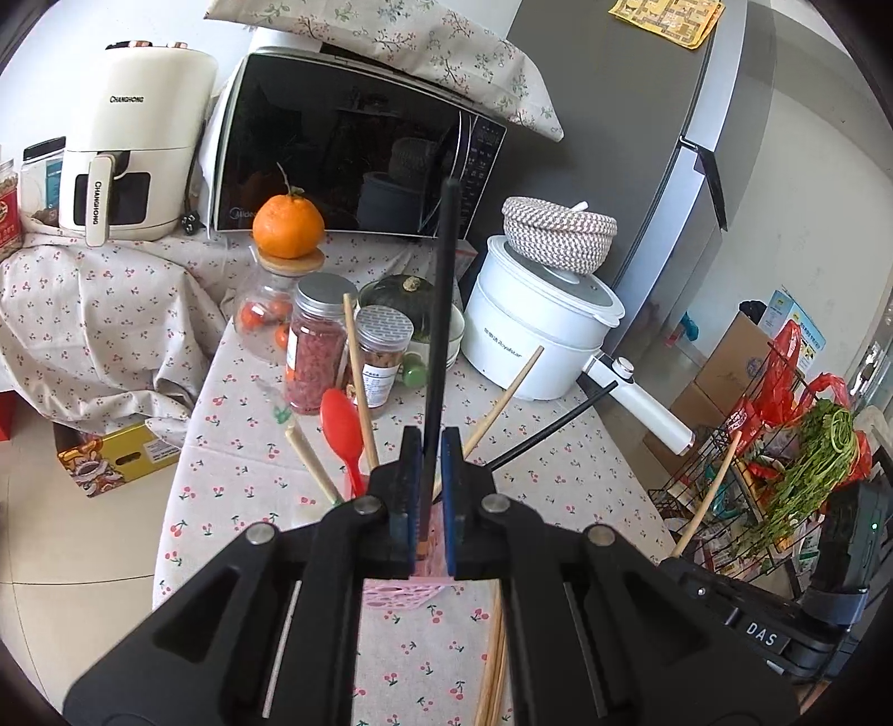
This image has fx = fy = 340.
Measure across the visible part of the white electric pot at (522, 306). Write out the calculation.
True span ≈ 20.0 cm
Edges: (470, 298), (594, 354)
Span in the image = √((594 − 470)² + (354 − 298)²) = 136 px
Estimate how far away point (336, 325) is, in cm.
30.3
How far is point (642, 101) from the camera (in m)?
0.441
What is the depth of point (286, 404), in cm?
35.6
